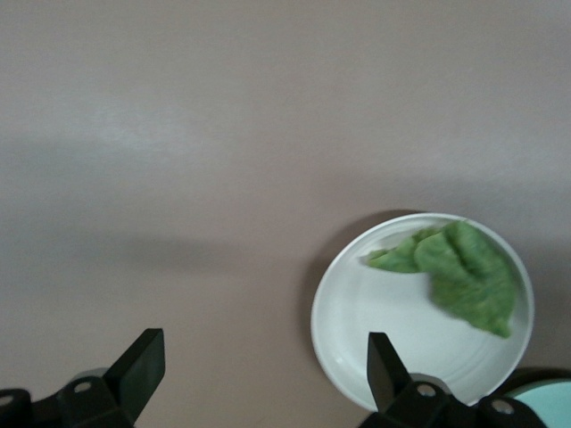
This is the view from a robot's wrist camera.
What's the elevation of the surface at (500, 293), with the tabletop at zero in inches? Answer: 1.4 inches
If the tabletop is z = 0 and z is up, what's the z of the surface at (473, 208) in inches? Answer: 0.0 inches
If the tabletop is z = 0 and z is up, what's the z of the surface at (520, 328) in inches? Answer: 0.9 inches
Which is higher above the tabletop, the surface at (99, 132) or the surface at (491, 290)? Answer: The surface at (491, 290)
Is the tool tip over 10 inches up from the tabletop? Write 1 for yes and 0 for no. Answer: 0
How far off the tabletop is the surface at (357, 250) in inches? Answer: 0.6 inches
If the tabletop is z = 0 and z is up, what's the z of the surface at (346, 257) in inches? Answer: 0.7 inches
